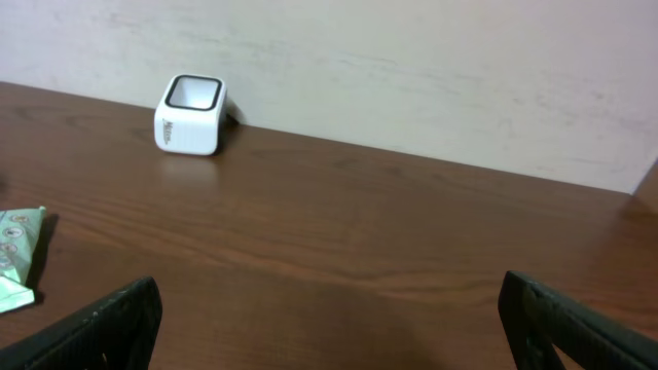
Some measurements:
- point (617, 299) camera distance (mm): 358
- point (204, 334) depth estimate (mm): 255
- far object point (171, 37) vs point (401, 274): point (171, 37)
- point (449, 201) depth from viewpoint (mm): 482
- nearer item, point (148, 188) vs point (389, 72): point (148, 188)
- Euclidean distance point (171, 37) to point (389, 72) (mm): 363
